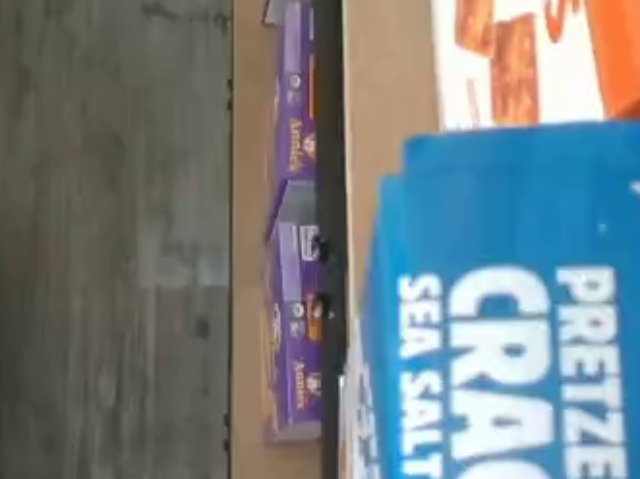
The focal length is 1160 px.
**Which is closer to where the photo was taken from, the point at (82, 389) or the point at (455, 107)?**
The point at (455, 107).

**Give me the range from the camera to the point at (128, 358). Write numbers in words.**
One hundred five centimetres.

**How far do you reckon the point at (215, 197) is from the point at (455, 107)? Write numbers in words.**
Seventy-seven centimetres.

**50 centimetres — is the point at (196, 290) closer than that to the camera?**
No.

